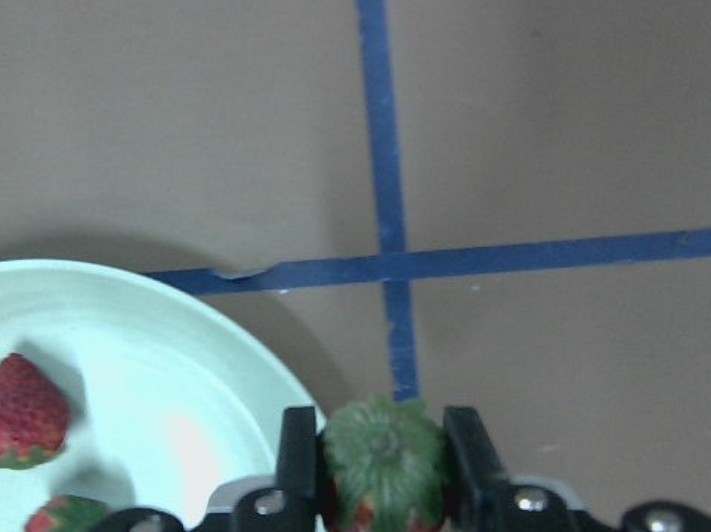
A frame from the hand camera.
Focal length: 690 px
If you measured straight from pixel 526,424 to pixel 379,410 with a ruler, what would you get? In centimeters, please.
Around 12.2 cm.
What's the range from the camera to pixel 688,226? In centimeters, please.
Around 24.1 cm.
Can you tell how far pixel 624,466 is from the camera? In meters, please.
Around 0.258 m.
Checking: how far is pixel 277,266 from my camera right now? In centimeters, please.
Around 24.2 cm.
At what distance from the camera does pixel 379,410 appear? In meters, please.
Around 0.151 m.
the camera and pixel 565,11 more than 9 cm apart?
Yep.
